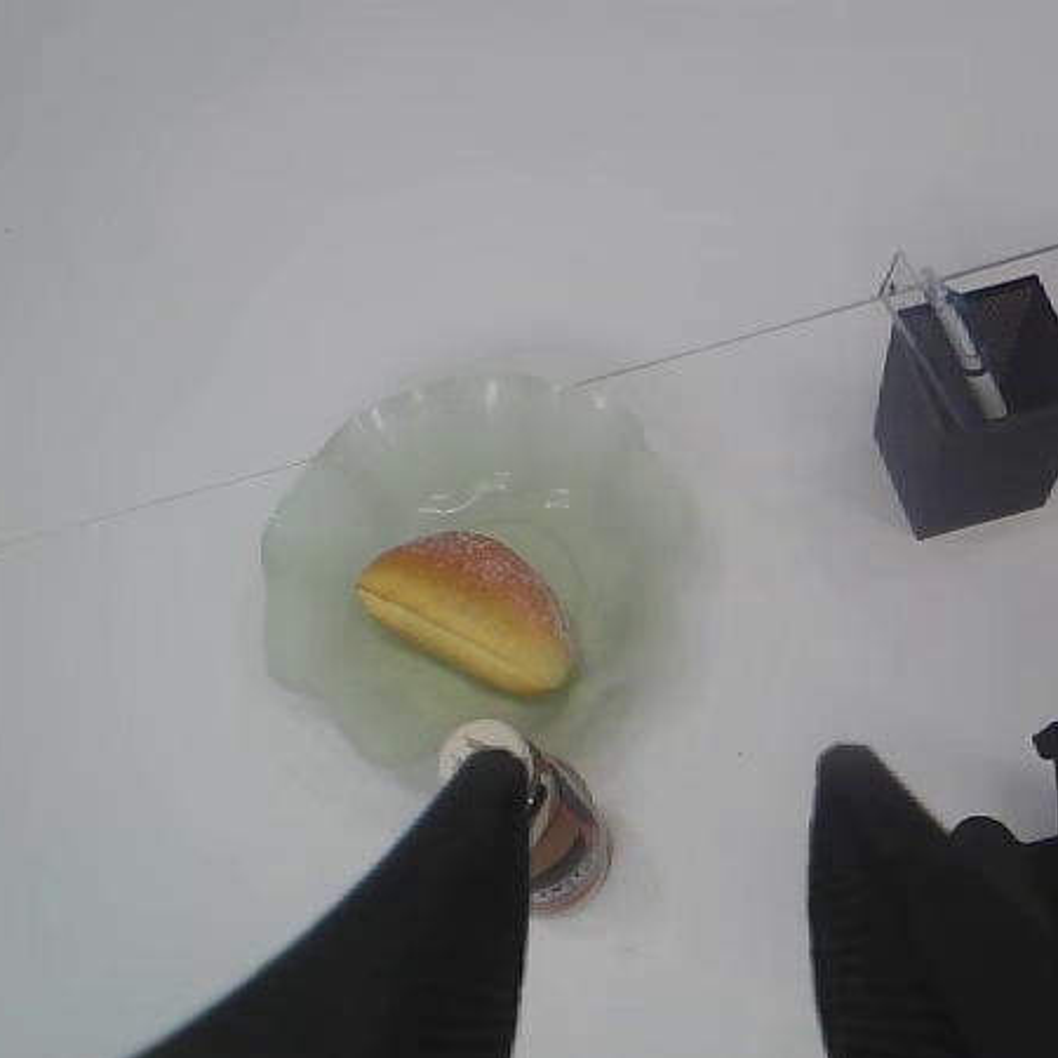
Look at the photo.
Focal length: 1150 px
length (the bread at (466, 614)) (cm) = 10.8
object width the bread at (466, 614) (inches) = 2.5
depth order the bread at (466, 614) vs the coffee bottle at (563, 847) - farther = bread
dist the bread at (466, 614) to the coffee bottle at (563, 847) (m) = 0.133
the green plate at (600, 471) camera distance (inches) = 24.2
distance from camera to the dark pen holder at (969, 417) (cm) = 54.4
